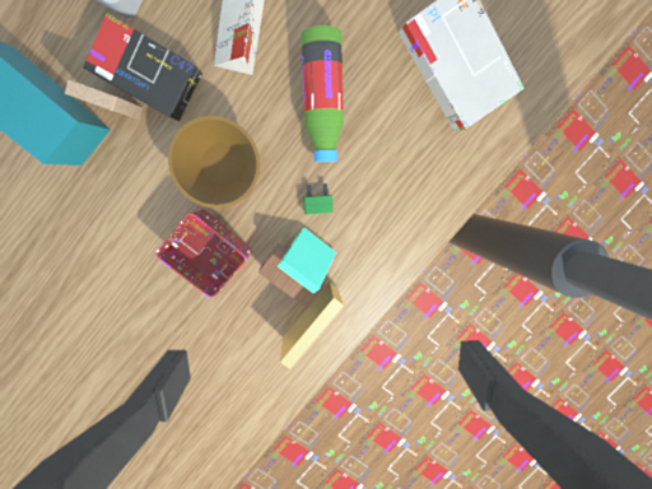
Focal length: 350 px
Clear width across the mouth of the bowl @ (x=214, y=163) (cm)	10 cm
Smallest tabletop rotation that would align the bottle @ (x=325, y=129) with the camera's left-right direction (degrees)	88°
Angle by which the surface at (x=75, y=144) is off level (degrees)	90°
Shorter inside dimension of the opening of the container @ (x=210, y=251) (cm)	7 cm
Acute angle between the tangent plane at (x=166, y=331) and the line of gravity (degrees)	90°
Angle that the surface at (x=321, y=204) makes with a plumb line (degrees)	90°
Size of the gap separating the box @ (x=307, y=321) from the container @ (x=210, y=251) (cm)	11 cm
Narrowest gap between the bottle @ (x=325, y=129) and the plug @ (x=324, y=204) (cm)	3 cm
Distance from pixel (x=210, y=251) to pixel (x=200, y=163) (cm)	12 cm
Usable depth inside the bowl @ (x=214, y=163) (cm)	5 cm
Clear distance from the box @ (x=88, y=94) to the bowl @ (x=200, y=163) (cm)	6 cm
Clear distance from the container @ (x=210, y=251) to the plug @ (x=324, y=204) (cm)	9 cm
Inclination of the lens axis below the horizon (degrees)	78°
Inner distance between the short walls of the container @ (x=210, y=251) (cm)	9 cm
